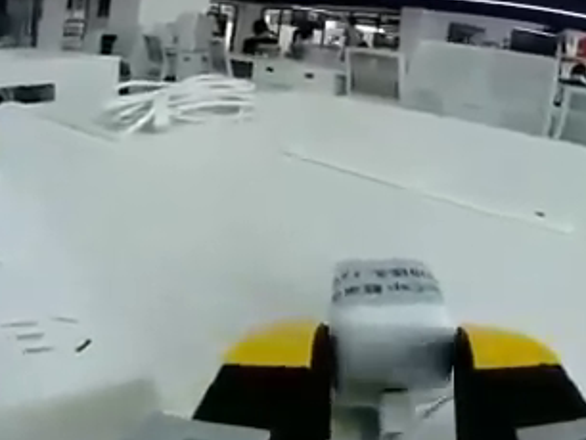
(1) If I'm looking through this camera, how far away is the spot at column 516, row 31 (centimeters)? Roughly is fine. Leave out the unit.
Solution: 374
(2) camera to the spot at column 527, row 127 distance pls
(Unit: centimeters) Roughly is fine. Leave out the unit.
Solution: 94
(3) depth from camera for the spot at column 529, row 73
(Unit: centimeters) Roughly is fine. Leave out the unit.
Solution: 91
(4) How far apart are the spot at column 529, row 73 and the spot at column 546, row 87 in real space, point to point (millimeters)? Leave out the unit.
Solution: 64
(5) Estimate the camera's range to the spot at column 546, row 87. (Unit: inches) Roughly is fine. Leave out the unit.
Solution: 35
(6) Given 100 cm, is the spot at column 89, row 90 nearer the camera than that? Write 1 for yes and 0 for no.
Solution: 0
